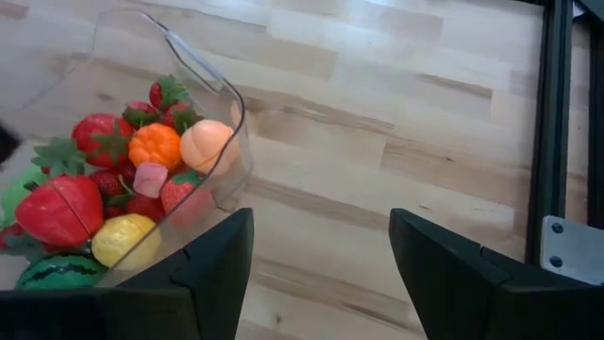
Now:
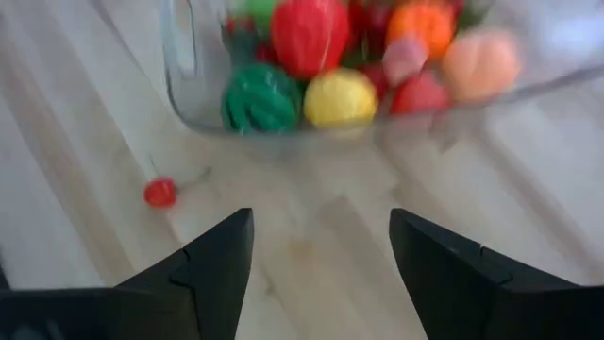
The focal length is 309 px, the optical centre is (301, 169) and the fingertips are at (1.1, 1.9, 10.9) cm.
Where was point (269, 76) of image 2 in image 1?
[52, 267]
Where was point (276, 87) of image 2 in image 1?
[64, 269]
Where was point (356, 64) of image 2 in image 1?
[125, 201]
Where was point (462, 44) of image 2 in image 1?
[183, 142]
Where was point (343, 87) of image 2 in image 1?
[107, 235]
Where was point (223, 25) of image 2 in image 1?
out of view
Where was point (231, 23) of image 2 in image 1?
out of view
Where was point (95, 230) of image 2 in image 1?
out of view
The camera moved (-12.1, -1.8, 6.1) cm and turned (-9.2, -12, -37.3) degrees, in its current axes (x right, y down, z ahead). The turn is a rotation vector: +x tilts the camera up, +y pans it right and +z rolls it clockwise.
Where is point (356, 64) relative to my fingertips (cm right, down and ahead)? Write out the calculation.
In image 1: (125, 201)
Lens distortion: small
With the camera's turn undone = (125, 201) rotated by (9.2, 12, 37.3) degrees = (226, 68)
Parallax in x = 226 - 356 = -130 px
Pixels from centre = 226 - 301 = -75 px
Depth = (focal length * move right - pixels from centre * move ahead) / parallax = (309 * (-12.1) - (-75) * 6.1) / (-130) = (-3738.9 - (-457.5)) / (-130) = -3281.4 / (-130) = 25.2 cm
Right of the camera = (x - centre x) * depth / focal length = (356 - 301) * 25.2 / 309 = 4.5 cm
Down from the camera = (y - centre y) * depth / focal length = (64 - 169) * 25.2 / 309 = -8.6 cm
Offset = (right, down, depth) - fingertips = (4.5, -8.6, 25.2) - (1.1, 1.9, 10.9) = (3.4, -10.5, 14.3) cm
Would the fingertips close on that exact spot? no
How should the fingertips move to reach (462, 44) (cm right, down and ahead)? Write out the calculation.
In image 1: (183, 142)
Lens distortion: small
With the camera's turn undone = (183, 142) rotated by (9.2, 12, 37.3) degrees = (300, 50)
Parallax in x = 300 - 462 = -162 px
Pixels from centre = 300 - 301 = -1 px
Depth = (focal length * move right - pixels from centre * move ahead) / parallax = (309 * (-12.1) - (-1) * 6.1) / (-162) = (-3738.9 - (-6.1)) / (-162) = -3732.8 / (-162) = 23.0 cm
Right of the camera ≈ 12.2 cm
Down from the camera ≈ -9.4 cm
Offset = (right, down, depth) - fingertips = (12.2, -9.4, 23.0) - (1.1, 1.9, 10.9) = (11.1, -11.3, 12.1) cm
Would the fingertips close on that exact spot? no
